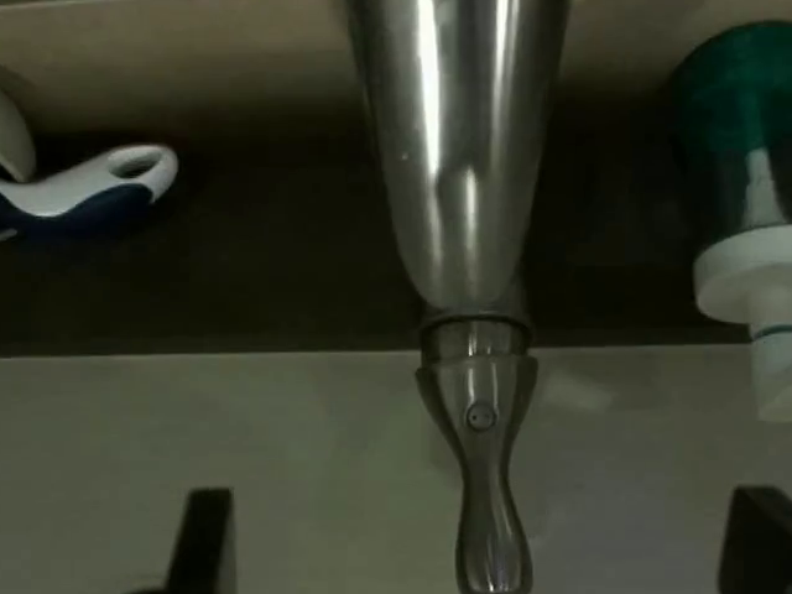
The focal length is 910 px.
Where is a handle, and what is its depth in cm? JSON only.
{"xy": [95, 197], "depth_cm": 46.3}
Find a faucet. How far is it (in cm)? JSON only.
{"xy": [453, 42], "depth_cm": 17.3}
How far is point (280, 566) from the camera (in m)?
0.485
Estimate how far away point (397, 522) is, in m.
0.479
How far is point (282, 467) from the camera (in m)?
0.494
